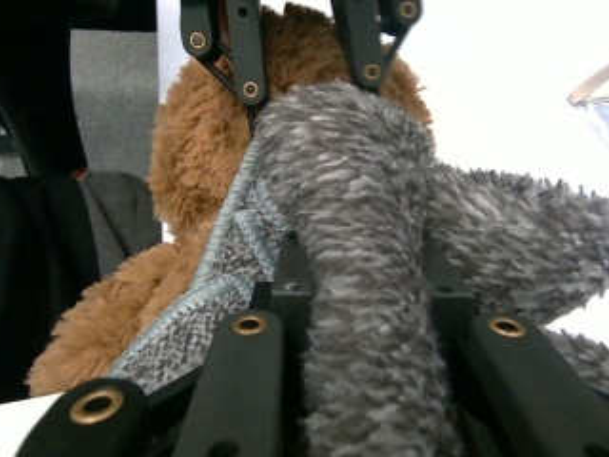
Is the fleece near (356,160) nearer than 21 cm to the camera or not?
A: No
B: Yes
B
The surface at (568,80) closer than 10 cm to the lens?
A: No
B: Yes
A
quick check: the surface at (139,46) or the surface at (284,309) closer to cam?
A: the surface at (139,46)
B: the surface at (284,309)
B
